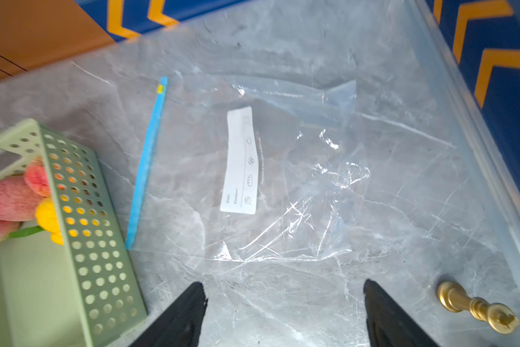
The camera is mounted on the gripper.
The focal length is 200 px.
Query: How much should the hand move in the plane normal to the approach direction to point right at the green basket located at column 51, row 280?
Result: left: 34.2 cm, down: 17.2 cm
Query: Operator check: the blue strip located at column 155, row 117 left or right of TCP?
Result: left
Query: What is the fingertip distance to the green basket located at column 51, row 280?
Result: 40.7 cm
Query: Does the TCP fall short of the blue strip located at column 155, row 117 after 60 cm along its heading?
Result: no
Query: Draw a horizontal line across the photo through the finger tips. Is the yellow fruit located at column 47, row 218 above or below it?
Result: above
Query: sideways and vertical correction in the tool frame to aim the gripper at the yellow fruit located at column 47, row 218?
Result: left: 29.6 cm, down: 6.8 cm
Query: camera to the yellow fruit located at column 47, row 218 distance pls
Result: 25.3 cm
